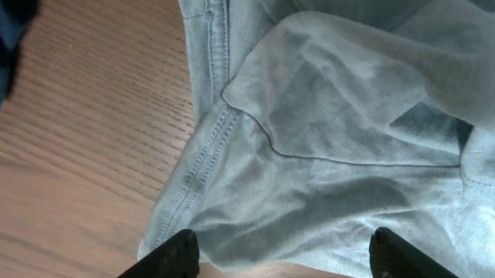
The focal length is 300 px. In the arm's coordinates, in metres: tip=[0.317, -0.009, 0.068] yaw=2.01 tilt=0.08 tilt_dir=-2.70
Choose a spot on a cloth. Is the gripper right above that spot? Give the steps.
Cloth: at (382, 85)
Where the gripper would land: (283, 153)
Offset right in the image ≈ 0.047 m
Offset up in the image ≈ 0.040 m
Image right, in the arm's axes = (cos(yaw), sin(yaw)) = (cos(2.01), sin(2.01)) = (-0.425, 0.905)
Image up, in the arm's axes = (-sin(yaw), cos(yaw)) = (-0.905, -0.425)
Move = offset right * image right + offset up * image up = 0.047 * (-0.425, 0.905) + 0.040 * (-0.905, -0.425) = (-0.056, 0.026) m
Target = tip + move = (0.317, -0.009) + (-0.056, 0.026) = (0.261, 0.017) m
Distance to move = sqrt((-0.056)^2 + 0.026^2) = 0.062 m
Lined up (within 0.02 m)? 0.062 >= 0.02, so no
